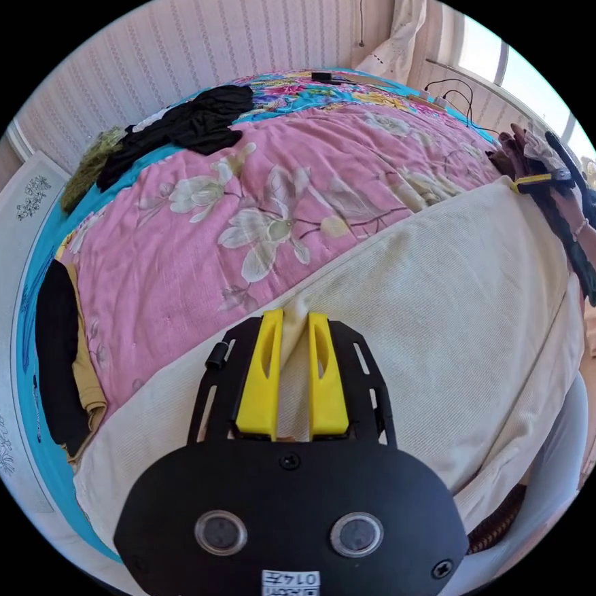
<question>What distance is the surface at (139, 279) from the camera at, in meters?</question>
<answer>That's 0.163 m.</answer>
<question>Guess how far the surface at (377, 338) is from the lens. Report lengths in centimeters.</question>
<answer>That's 13.6 cm.</answer>
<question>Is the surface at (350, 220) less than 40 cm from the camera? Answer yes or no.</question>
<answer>yes</answer>
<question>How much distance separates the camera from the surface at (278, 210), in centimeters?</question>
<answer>It's roughly 19.3 cm from the lens.</answer>
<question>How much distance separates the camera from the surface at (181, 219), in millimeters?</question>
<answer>Somewhere near 189 mm.</answer>
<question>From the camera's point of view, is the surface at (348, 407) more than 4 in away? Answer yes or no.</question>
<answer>no</answer>
